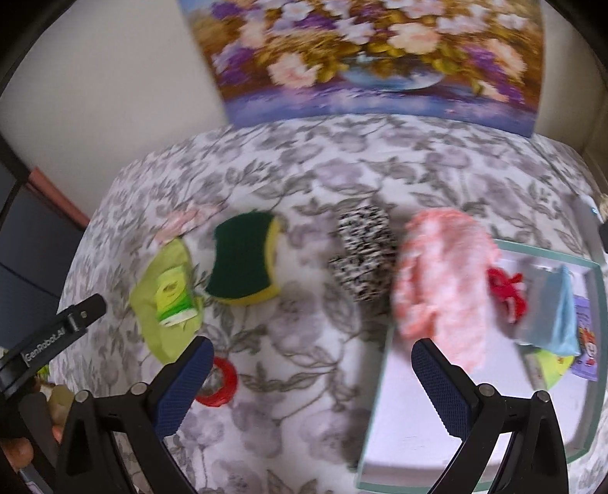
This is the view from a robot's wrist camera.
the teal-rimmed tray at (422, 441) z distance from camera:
0.132 m.
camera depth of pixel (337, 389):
0.178 m.
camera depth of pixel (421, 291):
0.159 m.
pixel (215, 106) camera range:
0.448 m.
